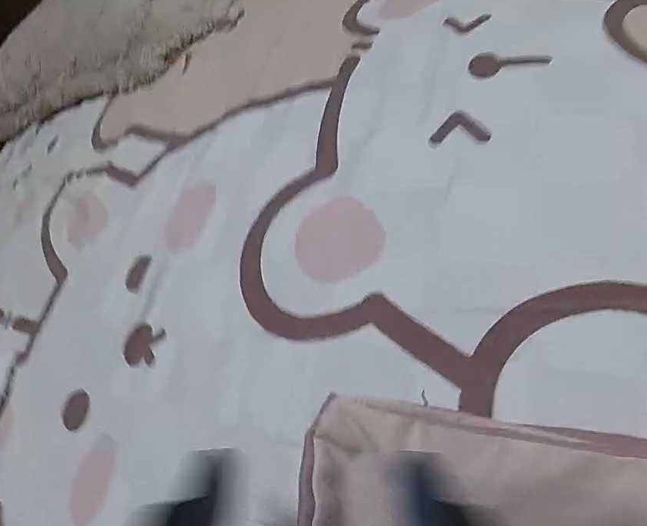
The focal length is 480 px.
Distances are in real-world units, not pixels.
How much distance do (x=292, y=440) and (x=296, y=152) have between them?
0.507 feet

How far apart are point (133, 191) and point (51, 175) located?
0.546 ft

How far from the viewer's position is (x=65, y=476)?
8.10 inches

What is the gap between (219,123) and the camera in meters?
0.311

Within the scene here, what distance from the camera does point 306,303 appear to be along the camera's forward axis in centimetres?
19.6

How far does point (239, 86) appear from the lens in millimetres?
328

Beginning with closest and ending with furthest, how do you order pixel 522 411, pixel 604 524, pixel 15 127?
pixel 604 524 < pixel 522 411 < pixel 15 127

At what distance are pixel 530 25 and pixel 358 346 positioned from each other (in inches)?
8.00

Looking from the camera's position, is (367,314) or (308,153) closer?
(367,314)

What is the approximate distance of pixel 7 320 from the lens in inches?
12.38

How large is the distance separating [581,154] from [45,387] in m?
0.311

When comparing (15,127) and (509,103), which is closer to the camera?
(509,103)

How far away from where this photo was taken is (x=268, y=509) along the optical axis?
0.152 meters

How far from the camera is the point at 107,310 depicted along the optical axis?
0.261 metres

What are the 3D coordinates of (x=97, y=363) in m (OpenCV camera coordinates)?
(-0.126, 0.052, 0.240)

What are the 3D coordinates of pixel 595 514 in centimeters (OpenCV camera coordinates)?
(6.9, 5.9, 9.3)

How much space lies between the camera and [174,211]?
0.280 meters

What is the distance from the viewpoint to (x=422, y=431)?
0.128 m

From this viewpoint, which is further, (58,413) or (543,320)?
(58,413)

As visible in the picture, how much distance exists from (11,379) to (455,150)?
0.309m

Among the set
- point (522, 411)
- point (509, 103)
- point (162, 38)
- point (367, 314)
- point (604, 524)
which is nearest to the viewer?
point (604, 524)

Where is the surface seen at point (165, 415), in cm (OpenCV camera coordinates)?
(-7.1, 6.7, 19.8)
